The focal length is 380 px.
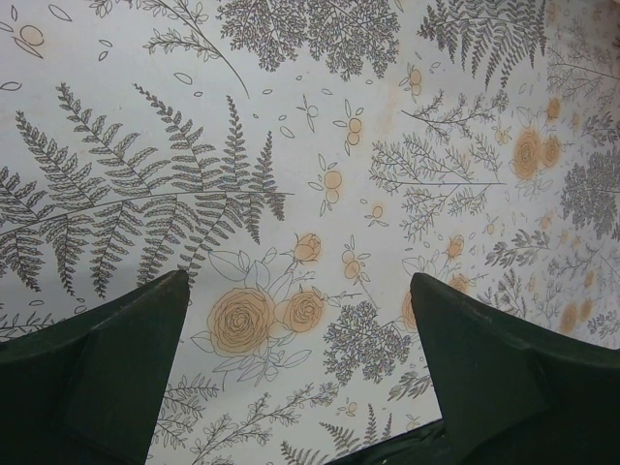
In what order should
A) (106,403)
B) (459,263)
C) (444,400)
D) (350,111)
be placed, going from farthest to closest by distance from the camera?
(459,263)
(350,111)
(444,400)
(106,403)

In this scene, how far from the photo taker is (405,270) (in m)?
0.276

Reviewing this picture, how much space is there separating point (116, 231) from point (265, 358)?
11.1 centimetres

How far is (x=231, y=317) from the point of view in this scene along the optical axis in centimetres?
20.9

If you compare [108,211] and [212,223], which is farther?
[212,223]

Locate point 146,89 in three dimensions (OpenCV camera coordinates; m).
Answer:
(-0.070, -0.066, 0.170)

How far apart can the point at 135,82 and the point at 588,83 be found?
0.421 meters

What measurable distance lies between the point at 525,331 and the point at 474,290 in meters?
0.258

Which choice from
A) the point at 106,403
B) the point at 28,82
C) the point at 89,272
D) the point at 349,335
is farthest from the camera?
the point at 349,335

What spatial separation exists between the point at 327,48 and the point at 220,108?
0.075m

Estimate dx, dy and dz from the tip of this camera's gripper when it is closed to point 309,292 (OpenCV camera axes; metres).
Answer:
(0.006, 0.016, 0.085)

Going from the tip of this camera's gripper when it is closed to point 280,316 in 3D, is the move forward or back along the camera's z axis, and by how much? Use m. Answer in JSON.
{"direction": "forward", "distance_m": 0.076}

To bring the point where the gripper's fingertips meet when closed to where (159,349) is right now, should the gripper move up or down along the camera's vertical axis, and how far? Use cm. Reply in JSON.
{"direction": "down", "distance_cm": 1.8}

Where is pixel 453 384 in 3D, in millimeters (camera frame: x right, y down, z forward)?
(44, 43, 109)

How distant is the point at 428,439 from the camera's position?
33.0 cm

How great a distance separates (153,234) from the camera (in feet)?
0.595

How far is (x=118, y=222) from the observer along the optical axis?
0.172 m

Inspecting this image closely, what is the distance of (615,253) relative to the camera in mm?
473

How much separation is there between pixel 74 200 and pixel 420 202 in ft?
0.707

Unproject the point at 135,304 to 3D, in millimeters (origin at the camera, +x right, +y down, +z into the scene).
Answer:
(-46, 19, 105)

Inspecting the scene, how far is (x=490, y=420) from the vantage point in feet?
0.288

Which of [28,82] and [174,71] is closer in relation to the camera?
[28,82]

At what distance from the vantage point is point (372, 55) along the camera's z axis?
0.760ft

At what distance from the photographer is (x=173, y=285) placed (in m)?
0.134

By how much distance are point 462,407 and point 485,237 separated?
25.0 cm

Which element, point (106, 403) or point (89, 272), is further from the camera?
point (89, 272)

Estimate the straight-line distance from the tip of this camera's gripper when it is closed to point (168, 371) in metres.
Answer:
0.057
